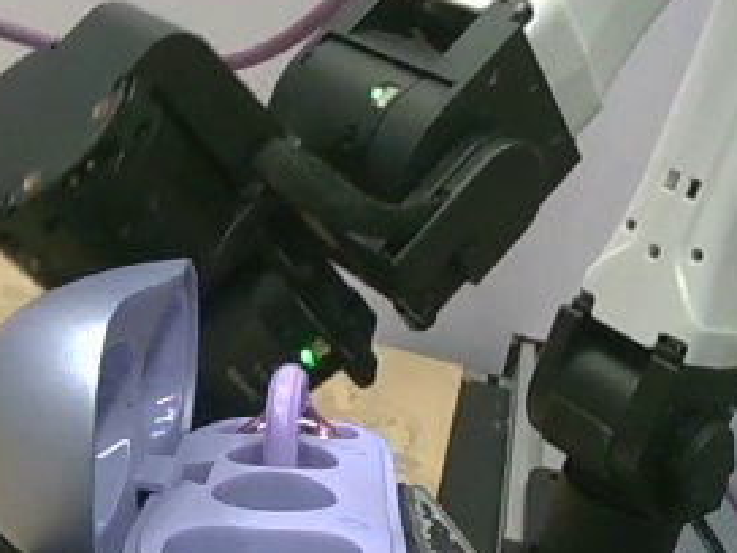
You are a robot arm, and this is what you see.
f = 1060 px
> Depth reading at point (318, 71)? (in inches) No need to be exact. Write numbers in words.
Twelve inches
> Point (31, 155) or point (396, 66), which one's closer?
Point (31, 155)
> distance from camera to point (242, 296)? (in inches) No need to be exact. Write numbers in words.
Eleven inches
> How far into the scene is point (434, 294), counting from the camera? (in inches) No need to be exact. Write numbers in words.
Twelve inches
